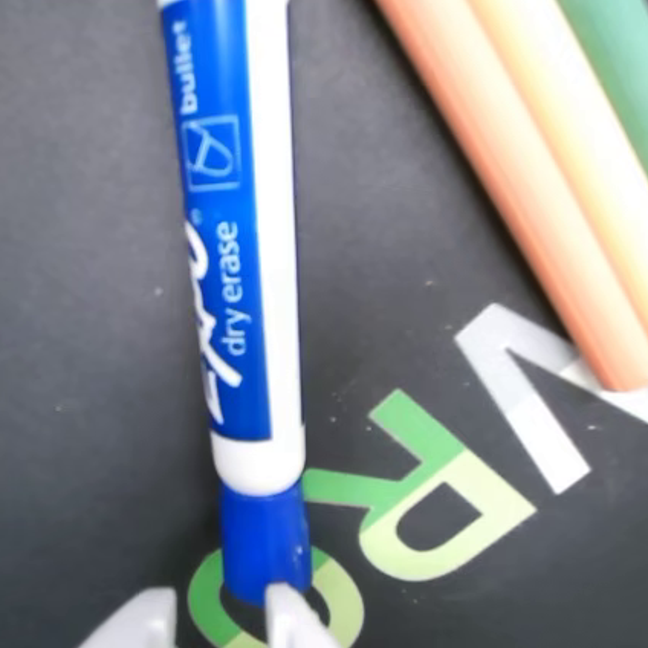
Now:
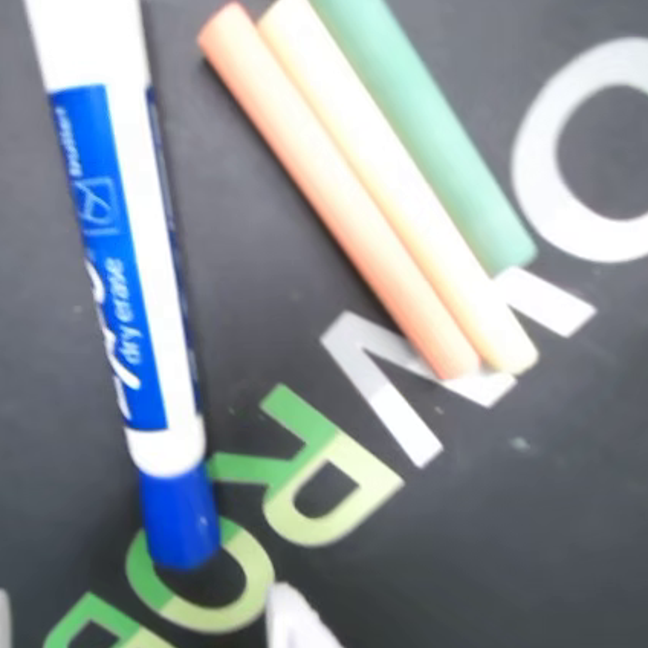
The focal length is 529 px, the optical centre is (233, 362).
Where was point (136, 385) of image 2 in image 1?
[236, 383]
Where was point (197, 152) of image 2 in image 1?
[327, 95]
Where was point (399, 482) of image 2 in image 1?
[531, 511]
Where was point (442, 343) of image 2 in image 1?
[622, 345]
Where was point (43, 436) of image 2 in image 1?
[105, 439]
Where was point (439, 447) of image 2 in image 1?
[586, 471]
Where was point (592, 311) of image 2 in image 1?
out of view
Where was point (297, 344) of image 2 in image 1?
[424, 342]
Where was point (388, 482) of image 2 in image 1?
[517, 510]
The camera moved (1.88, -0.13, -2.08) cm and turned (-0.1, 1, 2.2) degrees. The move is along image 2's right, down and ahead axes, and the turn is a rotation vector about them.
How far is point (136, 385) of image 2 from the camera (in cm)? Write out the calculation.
Match in image 1: (236, 383)
Lens distortion: small
Without the rotation = (236, 383) rotated by (0.1, -1, -2.2) degrees = (228, 382)
Disparity in x = 228 − 136 = 92 px
Pixels from centre = 228 − 233 = -5 px
Depth = (focal length × move right − pixels from centre × move ahead) ÷ disparity = (529 × 1.88 − (-5) × (-2.08)) ÷ 92 = (994.52 − 10.4) ÷ 92 = 984.12 ÷ 92 = 10.7 cm
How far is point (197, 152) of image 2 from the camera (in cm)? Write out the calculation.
Match in image 1: (327, 95)
Lens distortion: small
Without the rotation = (327, 95) rotated by (0.1, -1, -2.2) degrees = (307, 91)
Disparity in x = 307 − 197 = 110 px
Pixels from centre = 307 − 233 = 74 px
Depth = (focal length × move right − pixels from centre × move ahead) ÷ disparity = (529 × 1.88 − 74 × (-2.08)) ÷ 110 = (994.52 − (-153.92)) ÷ 110 = 1148.44 ÷ 110 = 10.4 cm
